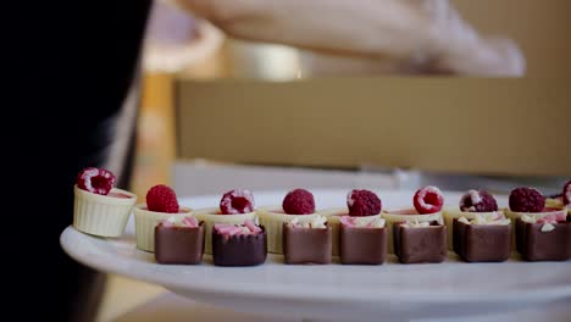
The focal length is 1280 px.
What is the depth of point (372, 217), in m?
0.72
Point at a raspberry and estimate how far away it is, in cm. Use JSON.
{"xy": [478, 201], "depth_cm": 74.5}
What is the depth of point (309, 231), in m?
0.71
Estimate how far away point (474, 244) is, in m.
0.71
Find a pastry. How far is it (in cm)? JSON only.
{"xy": [100, 204], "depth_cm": 70.7}
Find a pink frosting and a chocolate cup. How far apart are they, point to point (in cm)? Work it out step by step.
Pink frosting: pixel (237, 228), depth ≈ 69.7 cm
Chocolate cup: pixel (482, 242), depth ≈ 70.9 cm
Offset in the image plane ≈ 13.5 cm
Depth offset = 70.9 − 69.7 = 1.2 cm
Total distance = √(offset in the image plane² + depth offset²) = √(13.5² + 1.2²) = 13.6 cm
